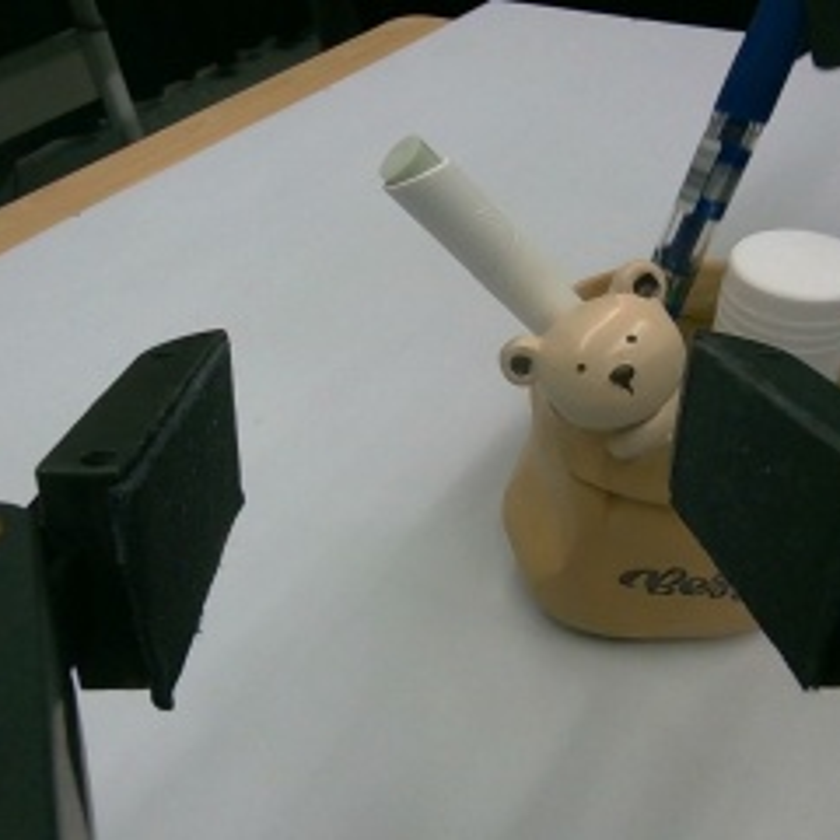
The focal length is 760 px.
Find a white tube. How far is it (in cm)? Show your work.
Pixel: (432, 183)
Edge pixels: (455, 254), (500, 210)
Apparent size = √((500 - 455)² + (254 - 210)²) = 63 px
True size ≈ 1.1 cm
Distance = focal length · true size / apparent size = 760 · 1.1 / 63 = 13.3 cm
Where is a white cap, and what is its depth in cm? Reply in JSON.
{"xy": [796, 285], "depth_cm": 14.2}
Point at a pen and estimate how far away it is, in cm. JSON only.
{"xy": [771, 50], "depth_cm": 15.8}
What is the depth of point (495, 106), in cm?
47.0
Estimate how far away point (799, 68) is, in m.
0.460
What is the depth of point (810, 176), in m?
0.368
